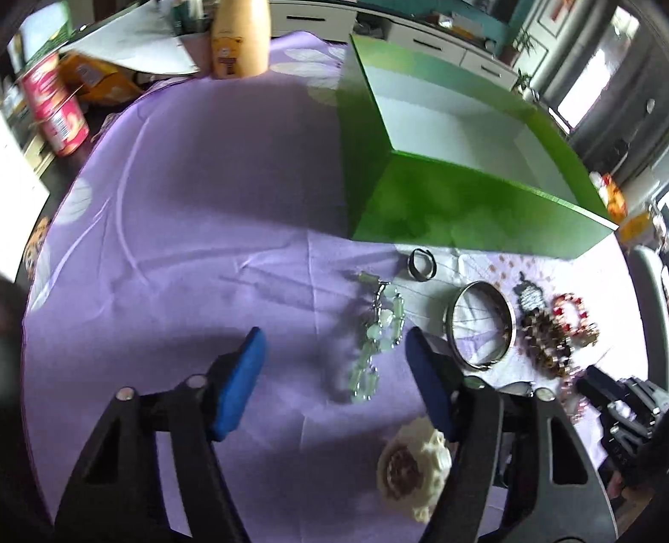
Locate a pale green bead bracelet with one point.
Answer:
[375, 338]

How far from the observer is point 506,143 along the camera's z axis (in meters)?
0.276

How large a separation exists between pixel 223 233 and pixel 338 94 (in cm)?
18.6

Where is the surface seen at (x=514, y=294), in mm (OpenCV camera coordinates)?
(143, 20, 173)

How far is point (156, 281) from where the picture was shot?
0.127m

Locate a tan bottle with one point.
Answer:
[241, 36]

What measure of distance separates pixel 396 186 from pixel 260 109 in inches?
6.88

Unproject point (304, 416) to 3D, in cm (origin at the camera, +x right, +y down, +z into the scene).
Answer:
(-1.5, 7.2, 11.6)

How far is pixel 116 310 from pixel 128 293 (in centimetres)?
1.4

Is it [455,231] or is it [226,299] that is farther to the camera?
[455,231]

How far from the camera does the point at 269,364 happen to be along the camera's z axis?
0.405 feet

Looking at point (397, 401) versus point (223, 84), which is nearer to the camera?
point (397, 401)

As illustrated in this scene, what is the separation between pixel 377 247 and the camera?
0.164 metres

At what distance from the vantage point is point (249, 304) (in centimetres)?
13.4

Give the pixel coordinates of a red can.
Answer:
(55,108)

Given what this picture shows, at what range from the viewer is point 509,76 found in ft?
4.369

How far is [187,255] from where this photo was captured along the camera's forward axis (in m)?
0.137

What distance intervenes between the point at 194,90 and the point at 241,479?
347 millimetres

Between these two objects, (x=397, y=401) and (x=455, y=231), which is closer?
(x=397, y=401)

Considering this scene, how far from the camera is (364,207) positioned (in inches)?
5.26
